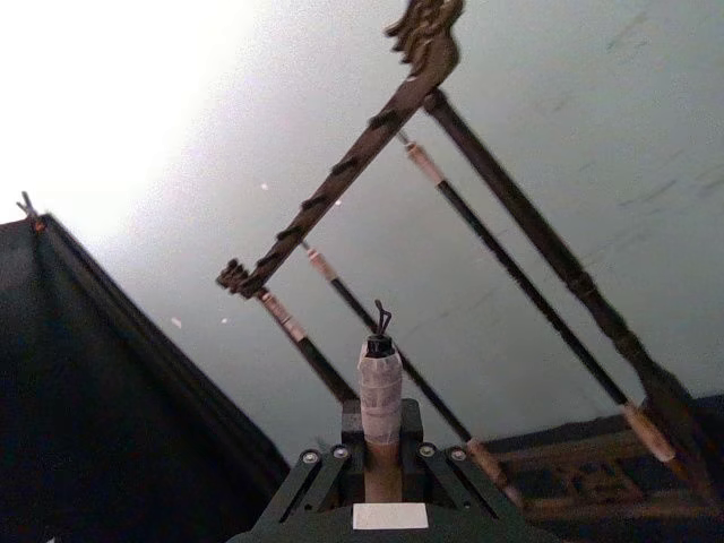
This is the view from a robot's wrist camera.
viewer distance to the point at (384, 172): 46.3cm
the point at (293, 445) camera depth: 96.3cm
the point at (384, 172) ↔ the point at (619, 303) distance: 25.4cm
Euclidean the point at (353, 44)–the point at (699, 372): 42.4cm
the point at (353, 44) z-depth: 40.8cm
